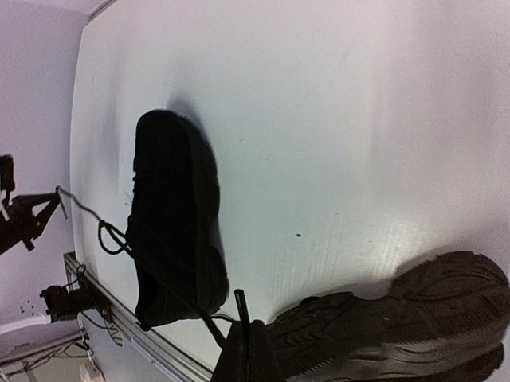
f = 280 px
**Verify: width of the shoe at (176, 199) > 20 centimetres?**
No

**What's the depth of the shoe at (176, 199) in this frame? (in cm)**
30.4 centimetres

